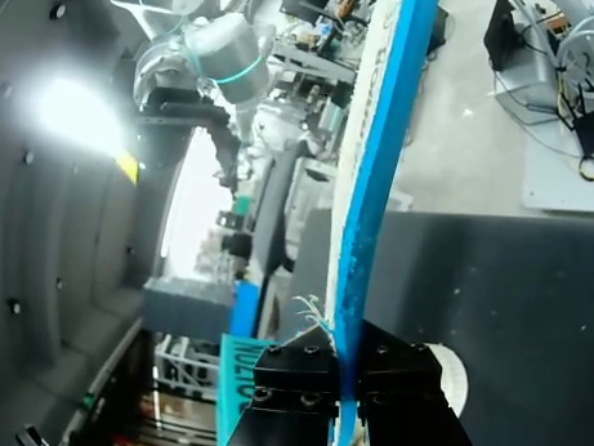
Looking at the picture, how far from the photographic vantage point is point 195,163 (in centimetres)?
484.7

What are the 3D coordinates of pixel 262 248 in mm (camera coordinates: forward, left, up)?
(1598, 207, -146)

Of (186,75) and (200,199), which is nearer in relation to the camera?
(186,75)

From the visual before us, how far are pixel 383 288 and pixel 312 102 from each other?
3.965 m

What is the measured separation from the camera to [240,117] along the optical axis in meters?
1.367

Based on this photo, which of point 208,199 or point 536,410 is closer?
point 536,410

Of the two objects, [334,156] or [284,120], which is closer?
[334,156]

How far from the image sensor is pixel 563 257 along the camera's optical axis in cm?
11.1

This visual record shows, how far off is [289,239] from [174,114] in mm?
1170

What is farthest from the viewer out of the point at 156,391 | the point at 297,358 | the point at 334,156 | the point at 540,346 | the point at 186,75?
the point at 156,391

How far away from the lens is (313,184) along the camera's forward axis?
4.629 feet

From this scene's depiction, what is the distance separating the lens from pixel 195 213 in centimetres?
496.9

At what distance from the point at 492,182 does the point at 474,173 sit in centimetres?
13.2

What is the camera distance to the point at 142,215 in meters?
4.751

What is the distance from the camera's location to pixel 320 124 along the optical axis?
3.085 m

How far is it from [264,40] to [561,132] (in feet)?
5.593

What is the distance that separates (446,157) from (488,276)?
131.9 cm

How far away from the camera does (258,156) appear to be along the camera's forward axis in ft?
15.320

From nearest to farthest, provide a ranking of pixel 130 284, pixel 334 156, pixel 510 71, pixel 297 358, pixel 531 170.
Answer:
1. pixel 297 358
2. pixel 510 71
3. pixel 531 170
4. pixel 334 156
5. pixel 130 284

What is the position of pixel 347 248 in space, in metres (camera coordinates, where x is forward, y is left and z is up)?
(0.071, -0.013, -0.007)

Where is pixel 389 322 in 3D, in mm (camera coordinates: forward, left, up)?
(282, -102, -114)

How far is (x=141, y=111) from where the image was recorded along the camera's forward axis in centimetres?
24.3

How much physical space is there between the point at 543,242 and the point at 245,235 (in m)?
4.997
